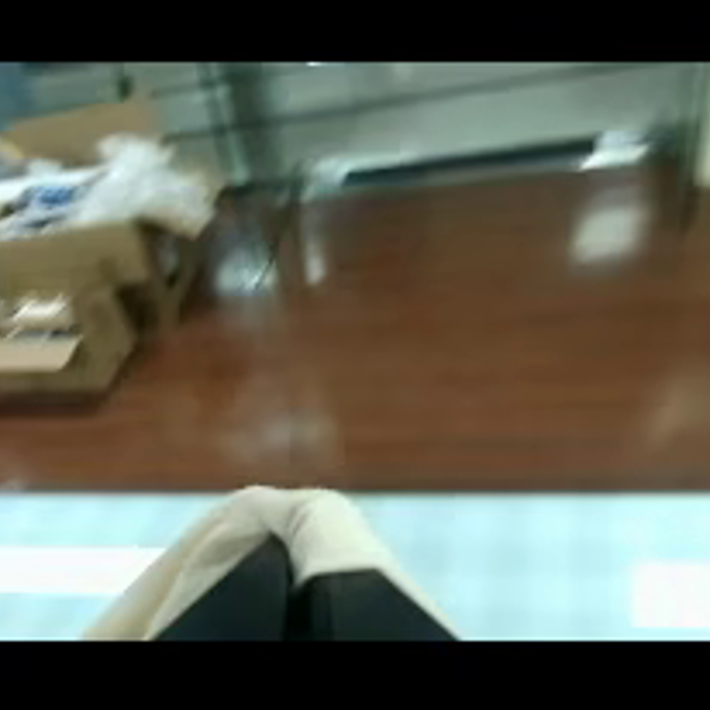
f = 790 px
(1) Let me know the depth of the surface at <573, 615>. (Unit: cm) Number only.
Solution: 70.8
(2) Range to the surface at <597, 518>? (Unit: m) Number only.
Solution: 0.781
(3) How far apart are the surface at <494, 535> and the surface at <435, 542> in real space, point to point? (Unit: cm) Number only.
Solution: 5.7
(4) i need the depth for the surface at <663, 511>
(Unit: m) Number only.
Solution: 0.777
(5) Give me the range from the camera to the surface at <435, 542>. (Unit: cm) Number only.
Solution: 78.5
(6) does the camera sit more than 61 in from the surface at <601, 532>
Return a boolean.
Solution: False
